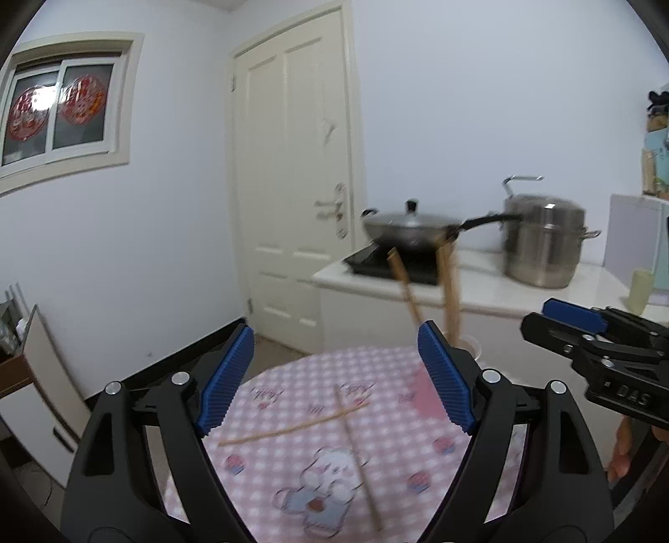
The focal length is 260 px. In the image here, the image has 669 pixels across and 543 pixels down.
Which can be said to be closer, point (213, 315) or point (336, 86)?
point (336, 86)

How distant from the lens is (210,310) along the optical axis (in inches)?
61.83

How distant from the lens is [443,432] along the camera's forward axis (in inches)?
10.88

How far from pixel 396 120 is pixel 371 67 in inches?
11.61

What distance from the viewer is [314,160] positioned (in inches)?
46.66

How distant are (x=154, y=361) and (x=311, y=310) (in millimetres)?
1059

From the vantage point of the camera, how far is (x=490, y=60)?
65.6 cm

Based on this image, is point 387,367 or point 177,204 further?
point 177,204

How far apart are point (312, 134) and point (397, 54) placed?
564 mm

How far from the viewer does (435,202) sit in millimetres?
960

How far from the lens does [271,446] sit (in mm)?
270

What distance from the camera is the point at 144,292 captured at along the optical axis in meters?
1.162

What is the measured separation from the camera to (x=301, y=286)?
1444 mm

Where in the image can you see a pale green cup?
(642, 290)

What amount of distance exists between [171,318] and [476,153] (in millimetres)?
1790

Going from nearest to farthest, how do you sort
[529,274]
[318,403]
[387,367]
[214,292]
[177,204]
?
[318,403], [387,367], [529,274], [177,204], [214,292]

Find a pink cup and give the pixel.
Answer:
(471, 346)

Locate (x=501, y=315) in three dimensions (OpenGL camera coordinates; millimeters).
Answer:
(363, -127, -478)

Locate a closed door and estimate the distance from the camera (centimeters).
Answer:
[301,188], 126.9 centimeters

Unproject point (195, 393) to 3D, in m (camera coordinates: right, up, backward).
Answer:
(-0.046, -0.044, -0.067)
